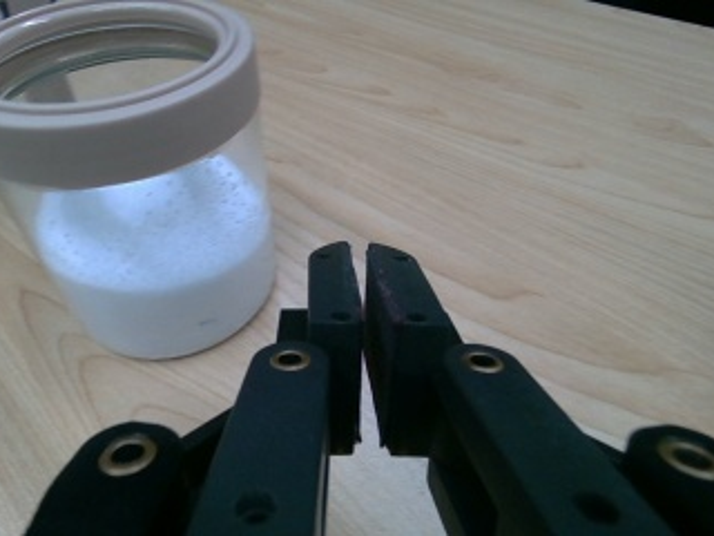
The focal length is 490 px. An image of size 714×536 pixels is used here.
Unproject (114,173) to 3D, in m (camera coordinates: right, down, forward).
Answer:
(-0.054, -0.021, 0.103)

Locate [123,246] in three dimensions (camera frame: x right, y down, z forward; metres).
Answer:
(-0.062, -0.006, 0.124)

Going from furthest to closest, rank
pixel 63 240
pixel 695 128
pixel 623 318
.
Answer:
pixel 695 128 → pixel 623 318 → pixel 63 240

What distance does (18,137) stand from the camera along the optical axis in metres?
0.097

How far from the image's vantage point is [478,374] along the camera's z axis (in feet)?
0.227

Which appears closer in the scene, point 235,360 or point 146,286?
point 146,286

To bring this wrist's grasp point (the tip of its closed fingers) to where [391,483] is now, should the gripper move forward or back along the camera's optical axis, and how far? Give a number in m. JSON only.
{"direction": "forward", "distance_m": 0.027}

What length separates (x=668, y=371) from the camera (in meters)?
0.172

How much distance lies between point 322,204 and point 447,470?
16.6 centimetres

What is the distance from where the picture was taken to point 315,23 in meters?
0.368

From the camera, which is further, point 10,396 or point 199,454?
point 10,396

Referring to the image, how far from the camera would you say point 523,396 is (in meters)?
0.065

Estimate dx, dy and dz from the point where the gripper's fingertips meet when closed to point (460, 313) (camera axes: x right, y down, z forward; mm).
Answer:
(38, 11, 71)

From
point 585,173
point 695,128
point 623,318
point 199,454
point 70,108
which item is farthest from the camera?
point 695,128

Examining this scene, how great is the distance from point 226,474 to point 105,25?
148 millimetres

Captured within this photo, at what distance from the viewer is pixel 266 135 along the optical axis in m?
0.261

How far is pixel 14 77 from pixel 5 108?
4.0 centimetres

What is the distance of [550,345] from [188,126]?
0.140m

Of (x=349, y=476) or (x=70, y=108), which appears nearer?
(x=70, y=108)

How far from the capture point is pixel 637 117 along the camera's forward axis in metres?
0.288

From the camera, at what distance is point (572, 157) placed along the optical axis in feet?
0.846

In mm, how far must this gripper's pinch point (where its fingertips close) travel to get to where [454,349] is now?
41

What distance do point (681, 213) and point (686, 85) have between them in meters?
0.134

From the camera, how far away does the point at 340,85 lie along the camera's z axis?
302 millimetres

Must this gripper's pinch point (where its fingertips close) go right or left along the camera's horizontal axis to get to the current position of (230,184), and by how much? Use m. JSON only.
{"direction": "left", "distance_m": 0.034}

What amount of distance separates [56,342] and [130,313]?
0.046 metres

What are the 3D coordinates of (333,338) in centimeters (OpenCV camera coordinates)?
(-0.4, 1.1, 7.8)
